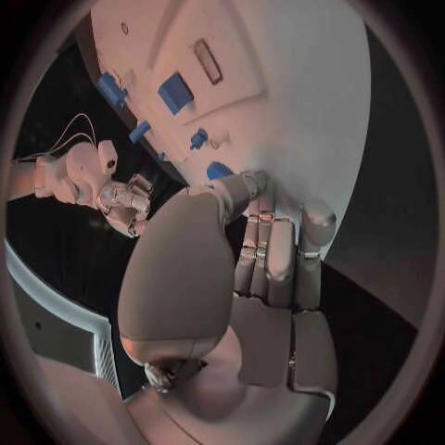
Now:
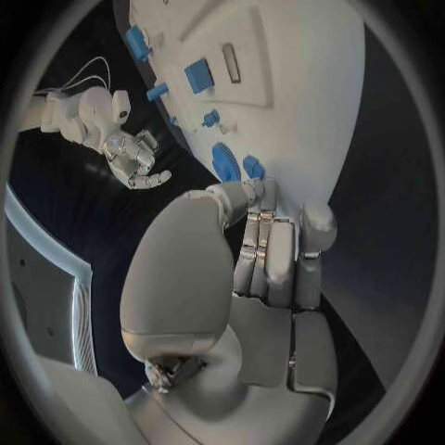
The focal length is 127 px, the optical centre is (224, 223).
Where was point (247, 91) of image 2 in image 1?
[232, 86]
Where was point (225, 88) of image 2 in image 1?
[207, 95]
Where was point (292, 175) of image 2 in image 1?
[303, 166]
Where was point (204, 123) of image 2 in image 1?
[192, 146]
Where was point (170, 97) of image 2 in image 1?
[153, 134]
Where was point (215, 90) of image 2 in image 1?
[196, 103]
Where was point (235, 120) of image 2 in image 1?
[225, 129]
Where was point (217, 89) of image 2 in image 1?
[198, 101]
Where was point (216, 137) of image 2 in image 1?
[208, 157]
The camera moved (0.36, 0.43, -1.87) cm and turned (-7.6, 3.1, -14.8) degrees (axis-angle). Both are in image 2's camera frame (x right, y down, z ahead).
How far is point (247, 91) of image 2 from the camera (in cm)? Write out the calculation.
Same point in image 1: (232, 86)
Lens distortion: too large to triangulate
Depth ≈ 6.8 cm
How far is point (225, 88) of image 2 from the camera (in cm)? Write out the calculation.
Same point in image 1: (207, 95)
Lens distortion: too large to triangulate
Depth ≈ 8.0 cm
